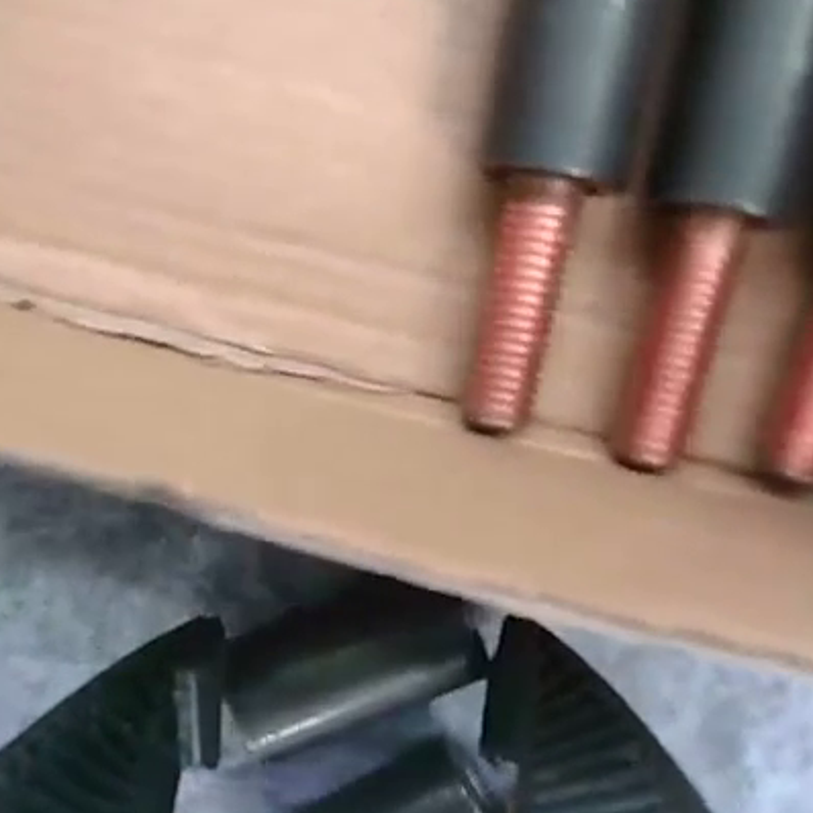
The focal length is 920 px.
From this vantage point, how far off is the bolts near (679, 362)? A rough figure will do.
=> About 12 centimeters
